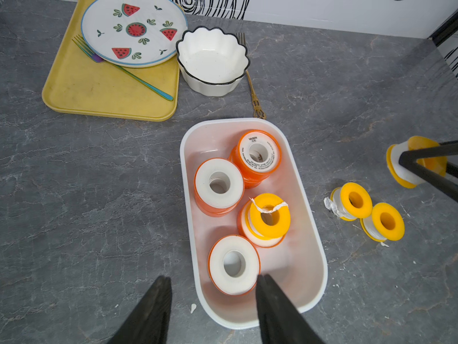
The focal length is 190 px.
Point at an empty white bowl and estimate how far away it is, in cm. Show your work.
Location: (210, 60)
Opposite edges: (195, 91), (223, 31)
Size in the image = √((223 − 195)² + (91 − 31)²) = 66 px
Physical size ≈ 13.8 cm
Depth = focal length × physical size ÷ size in the image = 190 × 13.8 ÷ 66 = 39.7 cm
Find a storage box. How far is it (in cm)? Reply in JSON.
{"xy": [294, 262], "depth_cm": 28.5}
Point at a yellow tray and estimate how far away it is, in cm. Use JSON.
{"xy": [107, 89], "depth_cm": 35.3}
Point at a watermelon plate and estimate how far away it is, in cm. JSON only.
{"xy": [154, 41], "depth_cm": 39.5}
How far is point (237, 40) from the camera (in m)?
0.39
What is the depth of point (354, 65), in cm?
48.4
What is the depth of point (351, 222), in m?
0.33
